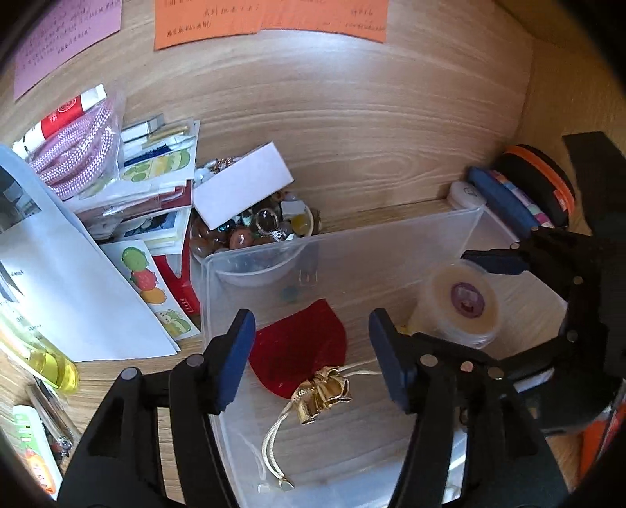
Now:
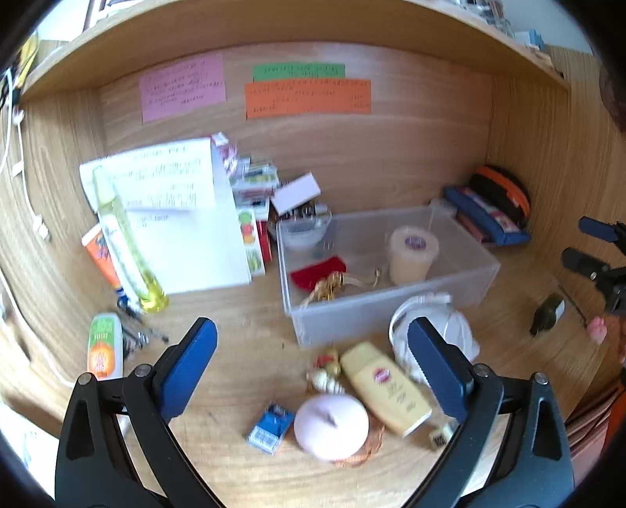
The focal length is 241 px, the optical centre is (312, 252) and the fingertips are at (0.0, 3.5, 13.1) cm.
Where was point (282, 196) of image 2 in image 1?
[213, 194]
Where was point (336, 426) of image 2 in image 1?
out of view
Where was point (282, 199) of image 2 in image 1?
[214, 200]
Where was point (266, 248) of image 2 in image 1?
[192, 296]
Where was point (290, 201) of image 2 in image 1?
[230, 202]
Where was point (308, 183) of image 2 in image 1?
[269, 165]
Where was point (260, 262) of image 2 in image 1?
[187, 322]
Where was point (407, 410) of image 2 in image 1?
out of view
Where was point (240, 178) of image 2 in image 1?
[113, 176]
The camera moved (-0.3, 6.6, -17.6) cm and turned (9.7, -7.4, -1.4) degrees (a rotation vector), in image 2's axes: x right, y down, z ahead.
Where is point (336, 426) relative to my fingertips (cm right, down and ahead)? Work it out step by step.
In image 1: out of view, so can't triangulate
Depth by eye ~ 14.4 cm
Right of the camera ~ 1.7 cm
Down from the camera ~ 13.0 cm
From the fingertips = (right, down, depth) - fingertips = (1.7, 13.0, 14.4) - (0.0, 3.5, 13.1) = (1.7, 9.5, 1.3) cm
Between the fingers? no
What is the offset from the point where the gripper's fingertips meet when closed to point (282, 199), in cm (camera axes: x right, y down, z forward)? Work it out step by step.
In image 1: (214, 200)
Lens distortion: small
With the camera's turn undone = (214, 200) rotated by (-9.7, 7.4, 1.4) degrees = (251, 241)
Disparity in y = 241 - 199 = 42 px
Pixels from centre = 241 - 252 = -11 px
Depth = (focal length * move down - pixels from centre * move ahead) / disparity = (241 * 6.6 - (-11) * (-17.6)) / 42 = (1590.6 - 193.6) / 42 = 1397 / 42 = 33.3 cm
Right of the camera ~ -4.3 cm
Down from the camera ~ -7.5 cm
From the fingertips = (right, down, depth) - fingertips = (-4.3, -7.5, 33.3) - (0.0, 3.5, 13.1) = (-4.3, -11.0, 20.2) cm
Between the fingers? no
